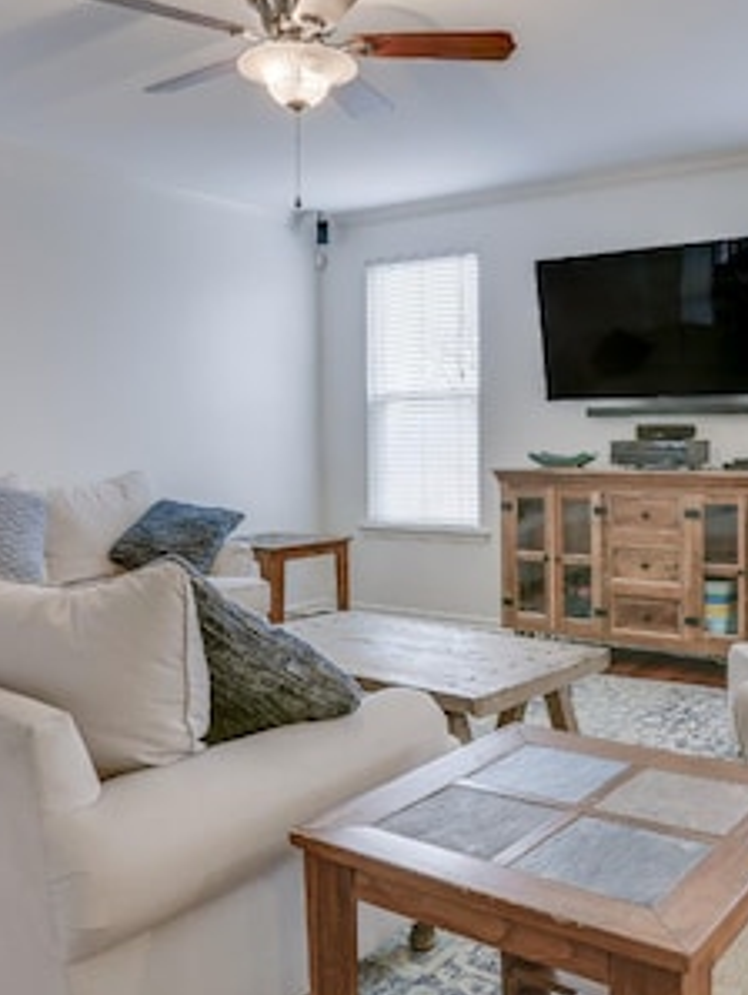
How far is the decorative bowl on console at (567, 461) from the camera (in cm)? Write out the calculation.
Opposite edges: (529, 458), (596, 460)
Physical size: about 34.2 cm
Apparent size = sqrt((596 - 529)^2 + (460 - 458)^2) = 67 px
Focal length: about 980 px
Depth = focal length * physical size / apparent size = 980 * 34.2 / 67 = 500.2 cm
